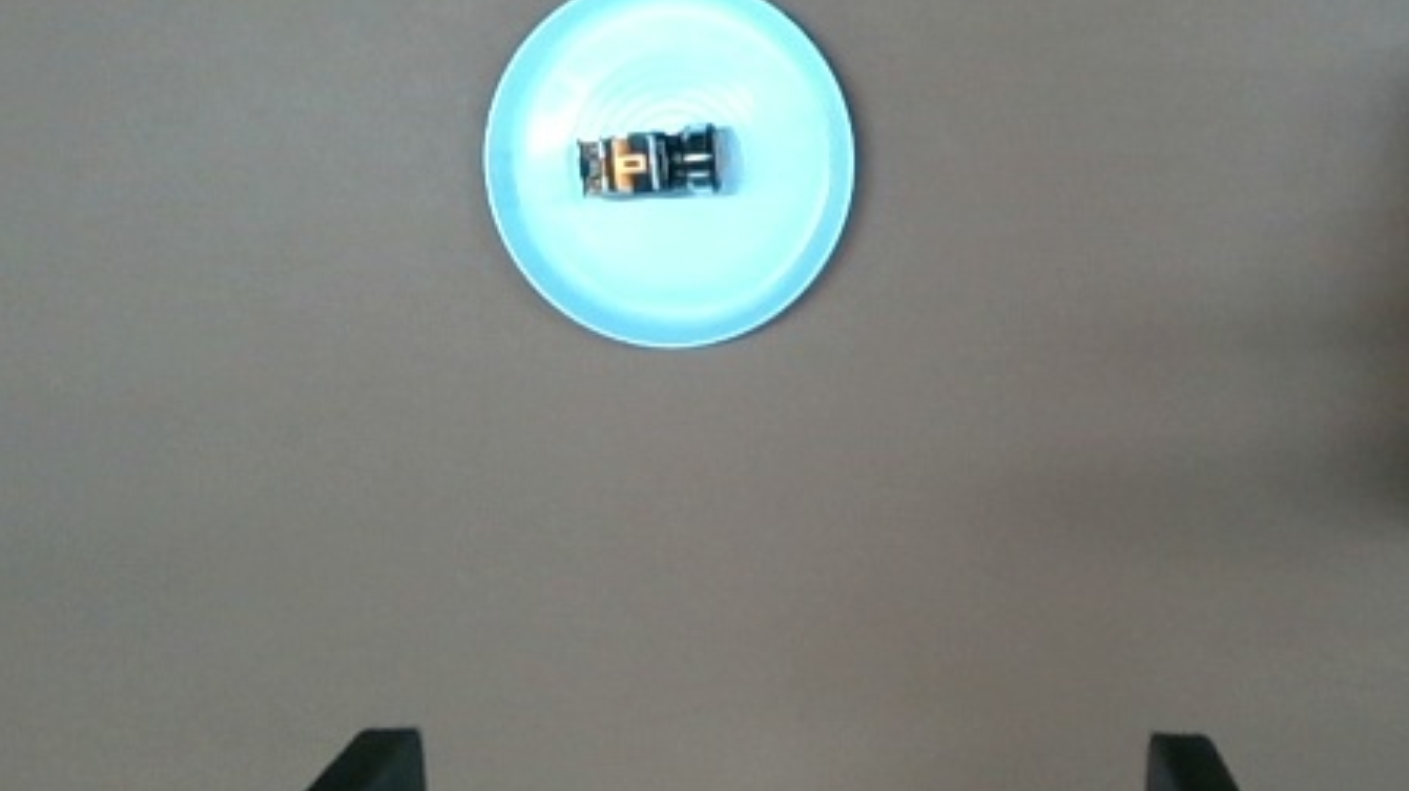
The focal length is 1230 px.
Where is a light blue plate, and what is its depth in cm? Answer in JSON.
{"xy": [660, 48], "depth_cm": 61.3}
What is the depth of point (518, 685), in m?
0.662
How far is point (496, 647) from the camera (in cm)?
65.9
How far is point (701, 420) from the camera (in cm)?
64.2
